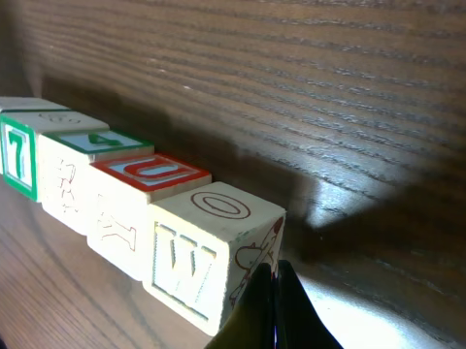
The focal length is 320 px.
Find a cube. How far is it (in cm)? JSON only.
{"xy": [216, 227], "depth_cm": 7.7}
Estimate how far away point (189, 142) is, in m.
0.115
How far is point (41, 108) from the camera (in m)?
0.139
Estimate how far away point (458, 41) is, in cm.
6.9
